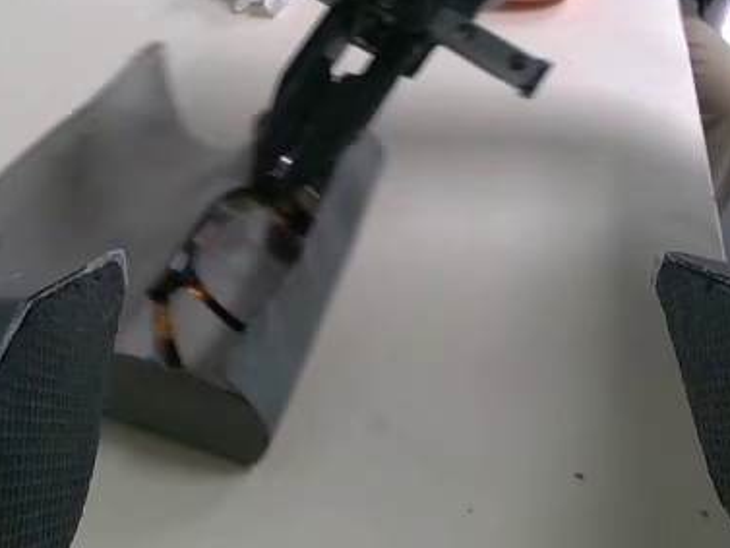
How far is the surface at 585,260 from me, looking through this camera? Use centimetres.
The surface at 585,260 appears at a camera distance of 32.6 centimetres.

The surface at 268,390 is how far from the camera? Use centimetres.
The distance between the lens and the surface at 268,390 is 21.5 centimetres.

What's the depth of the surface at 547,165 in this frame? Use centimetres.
The range from the camera to the surface at 547,165 is 38.1 centimetres.

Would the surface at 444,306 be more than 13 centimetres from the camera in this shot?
yes

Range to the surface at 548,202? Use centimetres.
In camera coordinates, the surface at 548,202 has a depth of 35.5 centimetres.

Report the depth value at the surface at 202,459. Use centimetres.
From the look of it, the surface at 202,459 is 22.0 centimetres from the camera.

